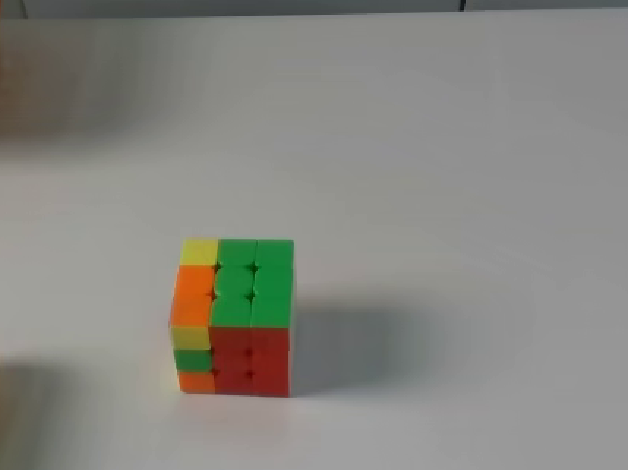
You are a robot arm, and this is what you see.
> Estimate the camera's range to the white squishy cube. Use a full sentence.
I'd need a view that shows the white squishy cube, and this one doesn't.
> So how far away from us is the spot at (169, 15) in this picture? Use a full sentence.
In this image, the depth of the spot at (169, 15) is roughly 71.9 cm.
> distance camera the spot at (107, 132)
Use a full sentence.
From where the picture was taken, the spot at (107, 132) is about 57.1 cm away.
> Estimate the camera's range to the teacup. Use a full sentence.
This photo doesn't show any teacup.
